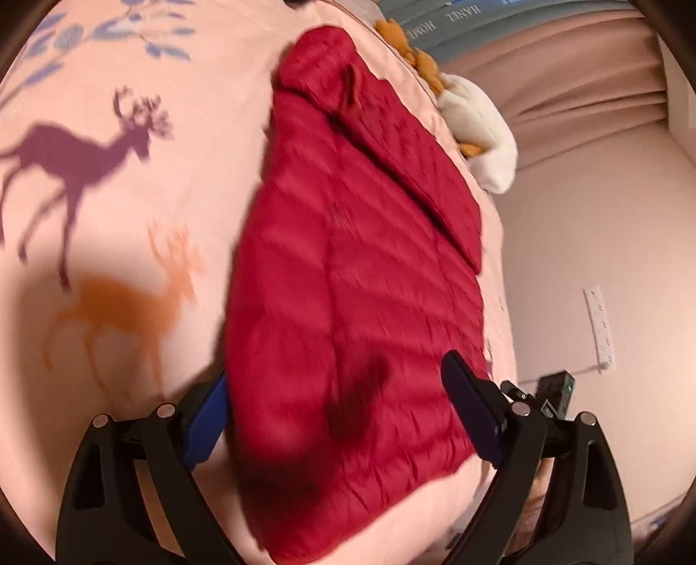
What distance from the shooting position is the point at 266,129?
164 millimetres

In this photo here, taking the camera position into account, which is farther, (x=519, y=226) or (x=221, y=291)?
(x=519, y=226)

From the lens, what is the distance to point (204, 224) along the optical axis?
0.112 meters

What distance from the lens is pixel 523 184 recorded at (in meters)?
1.291

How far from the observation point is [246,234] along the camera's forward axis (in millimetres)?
121

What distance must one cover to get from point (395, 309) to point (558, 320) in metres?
1.236

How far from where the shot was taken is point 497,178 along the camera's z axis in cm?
77.6

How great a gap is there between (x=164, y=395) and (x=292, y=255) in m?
0.084

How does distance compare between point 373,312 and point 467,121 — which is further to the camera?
point 467,121

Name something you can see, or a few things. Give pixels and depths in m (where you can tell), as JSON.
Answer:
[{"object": "wall", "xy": [587, 261]}, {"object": "pink bedspread", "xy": [131, 183], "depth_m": 0.084}]

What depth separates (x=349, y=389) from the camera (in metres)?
0.122

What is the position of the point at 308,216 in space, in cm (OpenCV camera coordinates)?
(-1.9, -3.5, 13.9)

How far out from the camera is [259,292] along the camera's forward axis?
4.14 inches

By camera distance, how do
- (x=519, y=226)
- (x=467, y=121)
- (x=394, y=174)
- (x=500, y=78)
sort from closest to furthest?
(x=394, y=174) < (x=467, y=121) < (x=500, y=78) < (x=519, y=226)

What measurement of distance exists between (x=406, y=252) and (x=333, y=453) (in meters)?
0.160

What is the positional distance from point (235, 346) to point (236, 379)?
0.013m

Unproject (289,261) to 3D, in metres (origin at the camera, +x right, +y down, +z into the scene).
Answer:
(-0.025, -0.009, 0.121)

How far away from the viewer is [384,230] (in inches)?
7.78
